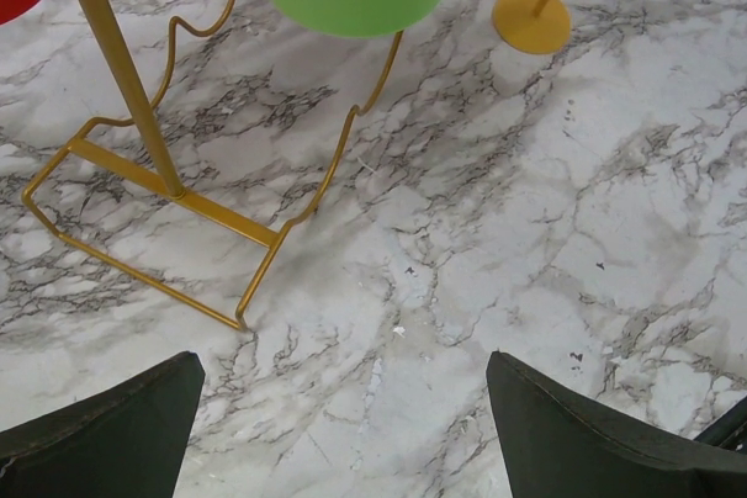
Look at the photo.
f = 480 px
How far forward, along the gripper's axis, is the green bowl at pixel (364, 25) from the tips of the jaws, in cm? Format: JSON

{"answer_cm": 13.6}

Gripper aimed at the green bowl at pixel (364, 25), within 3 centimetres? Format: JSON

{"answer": false}

